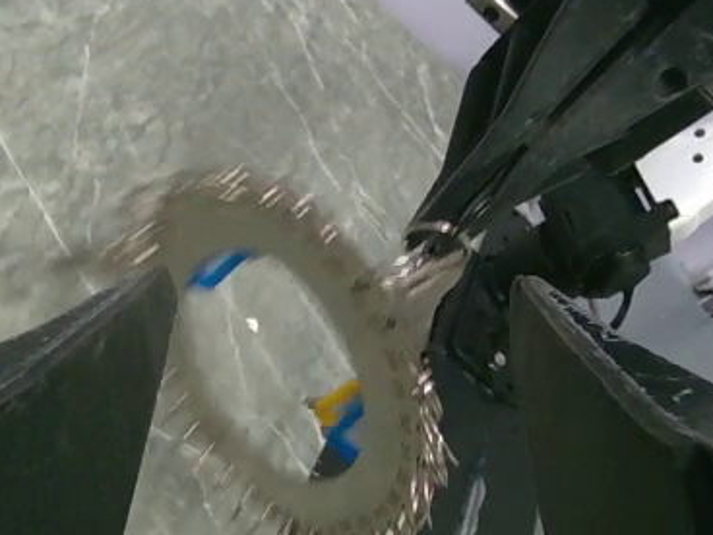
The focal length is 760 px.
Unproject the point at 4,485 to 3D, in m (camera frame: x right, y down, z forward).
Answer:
(-0.038, 0.023, 0.084)

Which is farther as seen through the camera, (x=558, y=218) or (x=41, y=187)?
(x=558, y=218)

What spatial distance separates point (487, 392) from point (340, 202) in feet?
0.553

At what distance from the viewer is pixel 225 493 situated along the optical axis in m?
0.383

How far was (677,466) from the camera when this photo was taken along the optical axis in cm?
6.8

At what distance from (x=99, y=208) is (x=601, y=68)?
30.4 cm

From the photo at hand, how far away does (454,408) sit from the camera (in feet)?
1.662

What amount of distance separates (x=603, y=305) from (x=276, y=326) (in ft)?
1.054

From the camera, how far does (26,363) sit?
97 mm

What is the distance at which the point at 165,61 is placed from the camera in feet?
1.680

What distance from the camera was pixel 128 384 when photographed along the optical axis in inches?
4.88

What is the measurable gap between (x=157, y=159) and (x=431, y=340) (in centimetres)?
22.0

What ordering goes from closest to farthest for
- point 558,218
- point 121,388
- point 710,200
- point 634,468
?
point 634,468 → point 121,388 → point 710,200 → point 558,218

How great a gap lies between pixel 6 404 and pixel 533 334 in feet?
0.262

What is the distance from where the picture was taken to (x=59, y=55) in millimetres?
457

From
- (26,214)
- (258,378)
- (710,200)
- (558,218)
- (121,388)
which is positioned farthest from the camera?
(558,218)

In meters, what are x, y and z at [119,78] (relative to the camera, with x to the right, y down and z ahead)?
(-0.152, -0.121, 0.477)

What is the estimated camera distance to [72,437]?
0.102 m

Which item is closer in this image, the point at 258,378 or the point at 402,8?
the point at 258,378

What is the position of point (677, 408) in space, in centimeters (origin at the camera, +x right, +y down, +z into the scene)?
(3.5, 1.5, 8.4)

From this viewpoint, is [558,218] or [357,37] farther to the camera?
[357,37]

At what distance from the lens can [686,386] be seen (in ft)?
0.299

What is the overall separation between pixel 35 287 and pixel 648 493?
13.83 inches
